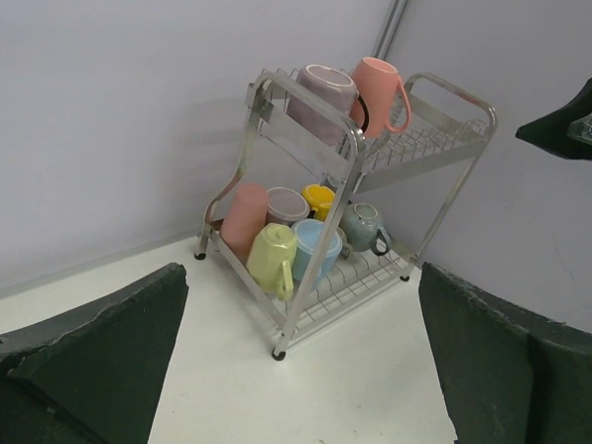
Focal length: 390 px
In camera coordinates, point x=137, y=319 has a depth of 10.5 centimeters.
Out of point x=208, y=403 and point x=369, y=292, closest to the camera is point x=208, y=403.
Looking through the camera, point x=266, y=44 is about 69.1 centimeters away.
